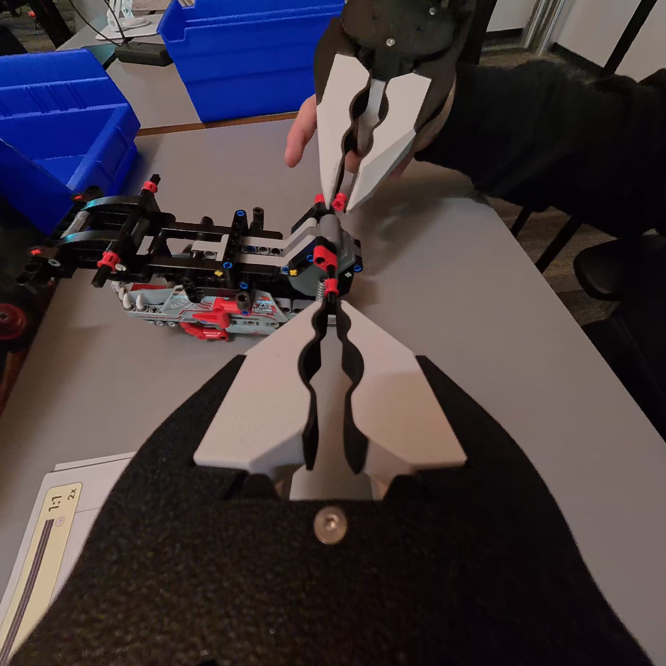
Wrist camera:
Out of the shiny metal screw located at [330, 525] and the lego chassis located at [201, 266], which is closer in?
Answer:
The shiny metal screw.
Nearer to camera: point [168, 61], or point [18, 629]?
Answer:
Point [18, 629].
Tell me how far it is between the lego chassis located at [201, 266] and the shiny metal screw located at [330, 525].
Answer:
15.2 centimetres.
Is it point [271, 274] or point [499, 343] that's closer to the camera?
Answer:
Point [271, 274].
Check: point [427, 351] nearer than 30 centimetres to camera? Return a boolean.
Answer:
True
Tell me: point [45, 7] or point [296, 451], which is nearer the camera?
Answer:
Point [296, 451].
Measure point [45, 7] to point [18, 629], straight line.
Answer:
402.2 centimetres.
